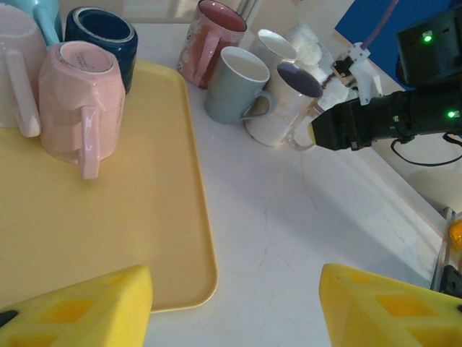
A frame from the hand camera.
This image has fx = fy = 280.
Suppose someone rolled the white mug at pixel (x=297, y=92) directly at the handle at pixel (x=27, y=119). Would it head toward the right or left of the photo?
left
For an observer way out past the handle and the white mug at pixel (x=297, y=92), facing the camera, which would be the foreground object, the white mug at pixel (x=297, y=92) or the handle?
the white mug
If depth is the z coordinate along the optical axis, pointing away from the lens, is the depth of the white mug at pixel (x=297, y=92) higher than that of the pink mug at pixel (x=81, y=86)?
yes
Would someone who claims the pink mug at pixel (x=81, y=86) lies left of the image centre be mistaken?
no
Hit the pink mug at pixel (x=81, y=86) from its left side, as seen in the image: would it move toward the picture's middle?
yes
To move the view from the white mug at pixel (x=297, y=92) over to the handle, should the frame pan right or left?
left
